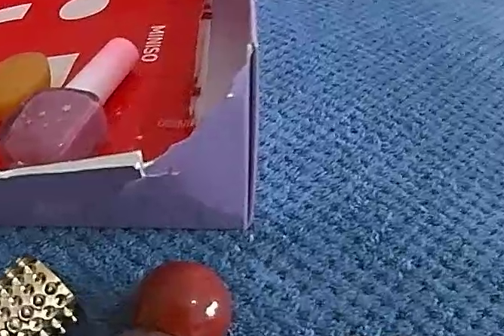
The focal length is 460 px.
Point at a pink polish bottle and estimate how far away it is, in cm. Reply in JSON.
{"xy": [63, 125], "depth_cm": 16.1}
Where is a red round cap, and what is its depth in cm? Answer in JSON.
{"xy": [184, 306], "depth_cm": 11.4}
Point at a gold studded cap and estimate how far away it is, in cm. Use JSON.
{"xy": [18, 325], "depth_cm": 11.3}
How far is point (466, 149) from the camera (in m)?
0.178
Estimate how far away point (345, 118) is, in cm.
19.1
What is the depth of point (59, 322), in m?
0.116
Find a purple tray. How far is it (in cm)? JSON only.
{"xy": [229, 125], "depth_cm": 11.7}
